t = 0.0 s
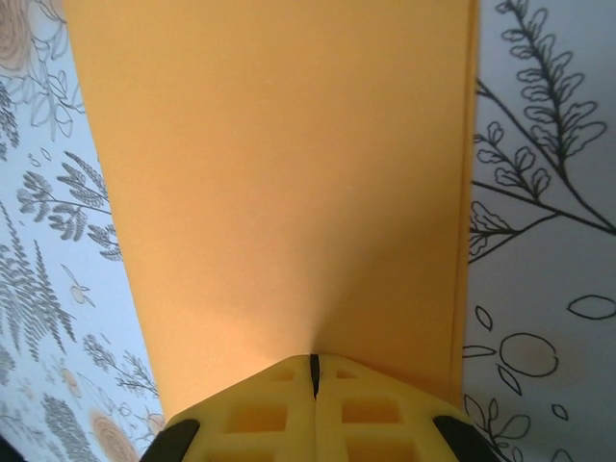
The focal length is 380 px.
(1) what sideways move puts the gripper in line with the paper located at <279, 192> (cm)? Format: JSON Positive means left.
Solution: {"left_cm": 0.8}
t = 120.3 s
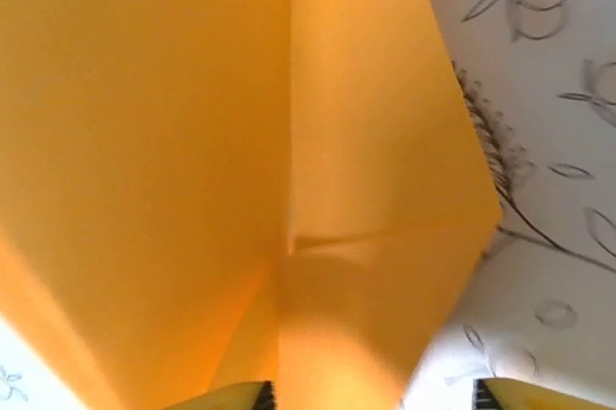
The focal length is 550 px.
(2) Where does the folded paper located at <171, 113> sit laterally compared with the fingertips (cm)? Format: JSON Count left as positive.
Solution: {"left_cm": 3.7}
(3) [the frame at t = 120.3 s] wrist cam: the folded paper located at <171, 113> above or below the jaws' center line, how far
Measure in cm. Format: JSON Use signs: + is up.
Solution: {"up_cm": 4.3}
